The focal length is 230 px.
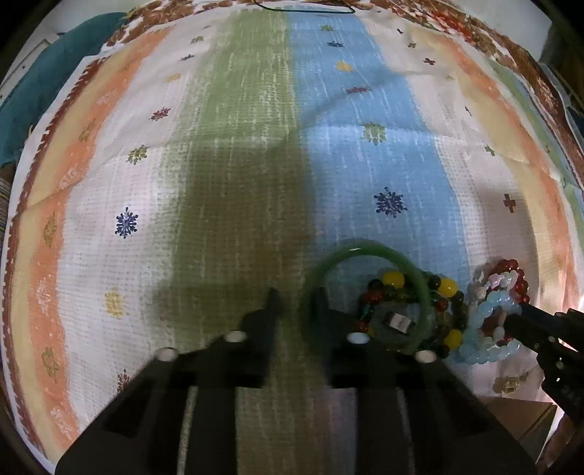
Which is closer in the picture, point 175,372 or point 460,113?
point 175,372

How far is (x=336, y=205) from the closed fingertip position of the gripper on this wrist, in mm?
63

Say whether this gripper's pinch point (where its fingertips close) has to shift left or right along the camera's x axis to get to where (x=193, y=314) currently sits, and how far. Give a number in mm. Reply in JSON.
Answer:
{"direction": "left", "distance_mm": 58}

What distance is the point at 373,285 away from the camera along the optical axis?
121 millimetres

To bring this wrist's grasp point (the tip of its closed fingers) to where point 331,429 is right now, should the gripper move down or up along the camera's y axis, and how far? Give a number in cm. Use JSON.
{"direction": "down", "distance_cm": 7.5}

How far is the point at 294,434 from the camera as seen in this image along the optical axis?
0.093m

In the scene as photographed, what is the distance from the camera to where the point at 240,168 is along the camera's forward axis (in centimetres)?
14.3

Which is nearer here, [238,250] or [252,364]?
[252,364]

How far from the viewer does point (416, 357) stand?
68 mm

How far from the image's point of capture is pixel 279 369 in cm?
10.7

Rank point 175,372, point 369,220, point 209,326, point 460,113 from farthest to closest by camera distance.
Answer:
point 460,113, point 369,220, point 209,326, point 175,372

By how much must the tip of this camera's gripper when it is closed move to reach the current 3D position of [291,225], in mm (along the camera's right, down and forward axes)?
(-3, -44, 2)

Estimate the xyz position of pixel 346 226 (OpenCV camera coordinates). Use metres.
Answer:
(0.031, -0.009, 0.134)

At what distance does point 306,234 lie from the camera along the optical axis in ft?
0.432

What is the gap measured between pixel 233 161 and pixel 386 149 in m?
0.113

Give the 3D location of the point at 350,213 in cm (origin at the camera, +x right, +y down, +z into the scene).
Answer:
(3.4, -1.7, 13.6)

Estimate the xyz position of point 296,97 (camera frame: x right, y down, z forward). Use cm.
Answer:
(0.1, -12.3, 16.4)

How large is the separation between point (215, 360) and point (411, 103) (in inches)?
9.62

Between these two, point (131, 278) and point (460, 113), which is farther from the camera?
point (460, 113)

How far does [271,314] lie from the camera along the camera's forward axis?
9.7 cm

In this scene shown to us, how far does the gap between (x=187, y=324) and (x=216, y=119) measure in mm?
154

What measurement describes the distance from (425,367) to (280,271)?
8.9 cm

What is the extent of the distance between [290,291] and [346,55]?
26.1cm

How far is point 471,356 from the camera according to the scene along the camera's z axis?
109mm

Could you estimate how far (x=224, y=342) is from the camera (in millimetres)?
78

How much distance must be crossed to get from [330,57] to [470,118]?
0.565ft

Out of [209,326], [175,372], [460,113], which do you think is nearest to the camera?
[175,372]
